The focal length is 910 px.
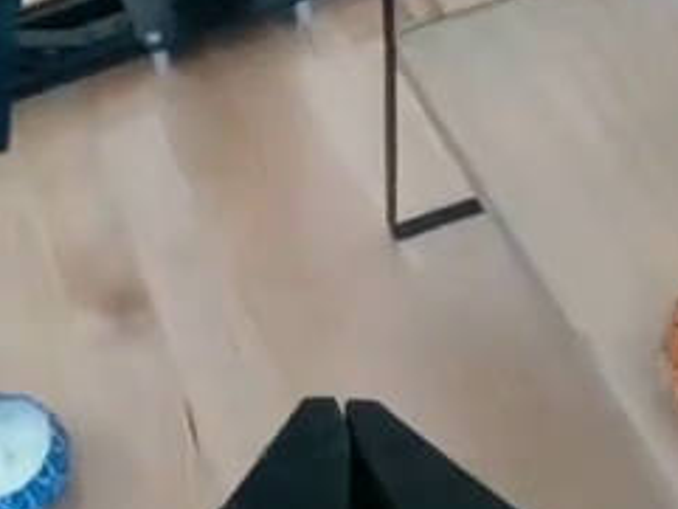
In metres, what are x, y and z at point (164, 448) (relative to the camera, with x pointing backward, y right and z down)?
(-0.462, -0.090, 0.100)

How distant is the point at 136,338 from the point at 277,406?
0.09 meters

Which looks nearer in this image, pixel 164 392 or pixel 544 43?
pixel 544 43

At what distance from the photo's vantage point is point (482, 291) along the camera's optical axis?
50.7 cm

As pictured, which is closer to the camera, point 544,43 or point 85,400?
point 544,43

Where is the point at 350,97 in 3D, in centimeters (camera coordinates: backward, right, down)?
(-60.1, 0.6, -10.2)

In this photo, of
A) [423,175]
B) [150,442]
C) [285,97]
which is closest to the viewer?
[150,442]

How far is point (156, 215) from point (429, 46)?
0.22m

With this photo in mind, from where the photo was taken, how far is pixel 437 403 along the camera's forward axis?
46.9cm

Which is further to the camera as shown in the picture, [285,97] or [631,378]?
[285,97]

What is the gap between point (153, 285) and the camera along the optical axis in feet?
1.72

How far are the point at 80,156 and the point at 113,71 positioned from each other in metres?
0.08

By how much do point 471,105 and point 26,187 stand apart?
31.6 cm

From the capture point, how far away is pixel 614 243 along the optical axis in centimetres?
34.4

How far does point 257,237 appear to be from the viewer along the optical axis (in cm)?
53.7

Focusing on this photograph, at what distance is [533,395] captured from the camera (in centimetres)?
46.9

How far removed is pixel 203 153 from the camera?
58.0 centimetres

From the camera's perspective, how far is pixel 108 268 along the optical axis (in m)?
0.53

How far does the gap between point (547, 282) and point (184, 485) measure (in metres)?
0.22

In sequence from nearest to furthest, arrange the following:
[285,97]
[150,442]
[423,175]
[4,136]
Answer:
1. [4,136]
2. [150,442]
3. [423,175]
4. [285,97]

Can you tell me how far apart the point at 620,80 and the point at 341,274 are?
191mm

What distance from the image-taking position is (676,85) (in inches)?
15.26

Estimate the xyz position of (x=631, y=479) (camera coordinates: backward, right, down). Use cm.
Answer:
(-43.9, 13.7, 10.6)
